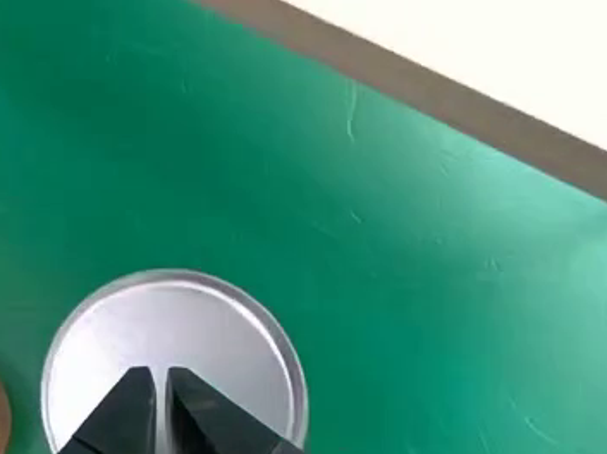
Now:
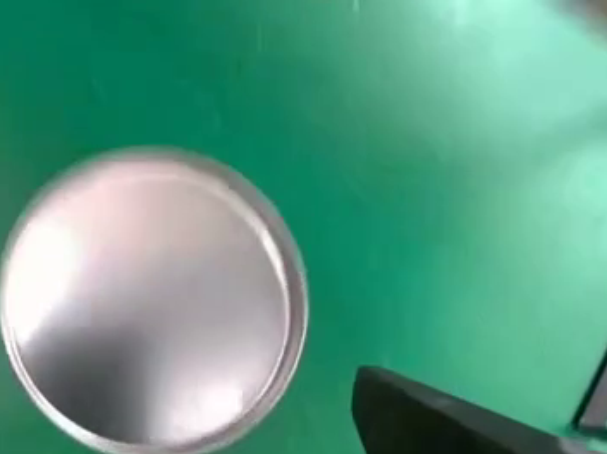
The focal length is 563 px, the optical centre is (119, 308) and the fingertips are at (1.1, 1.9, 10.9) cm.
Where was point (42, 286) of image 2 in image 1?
[80, 383]
